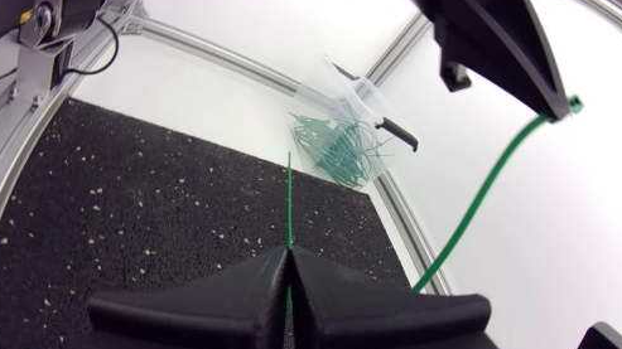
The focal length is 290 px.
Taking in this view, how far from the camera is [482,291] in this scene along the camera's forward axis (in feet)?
1.539

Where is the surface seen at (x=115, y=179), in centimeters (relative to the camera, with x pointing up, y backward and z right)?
(-0.5, -25.9, -21.1)

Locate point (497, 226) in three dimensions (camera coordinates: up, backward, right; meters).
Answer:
(-0.103, -0.486, 0.380)

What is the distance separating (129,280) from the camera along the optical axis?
0.665 ft

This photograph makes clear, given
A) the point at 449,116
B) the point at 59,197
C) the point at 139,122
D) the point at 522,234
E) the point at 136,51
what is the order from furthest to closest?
the point at 449,116
the point at 136,51
the point at 522,234
the point at 139,122
the point at 59,197

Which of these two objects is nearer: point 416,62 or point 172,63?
point 172,63

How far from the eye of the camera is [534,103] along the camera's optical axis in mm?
94

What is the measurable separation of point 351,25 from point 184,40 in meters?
0.447

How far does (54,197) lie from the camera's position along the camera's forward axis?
0.638ft

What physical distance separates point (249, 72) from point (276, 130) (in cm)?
22.6

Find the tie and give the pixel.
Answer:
(477,204)

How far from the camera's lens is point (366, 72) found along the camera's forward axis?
848mm

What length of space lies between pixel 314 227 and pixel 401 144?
0.237 m

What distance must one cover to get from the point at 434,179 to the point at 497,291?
11.89 inches

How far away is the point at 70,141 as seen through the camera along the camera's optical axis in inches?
9.55

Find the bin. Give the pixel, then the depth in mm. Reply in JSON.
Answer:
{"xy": [334, 141], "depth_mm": 496}

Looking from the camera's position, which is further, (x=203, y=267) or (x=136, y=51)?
(x=136, y=51)

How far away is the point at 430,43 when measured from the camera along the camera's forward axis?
72.8cm

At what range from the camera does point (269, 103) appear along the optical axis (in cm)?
66.9
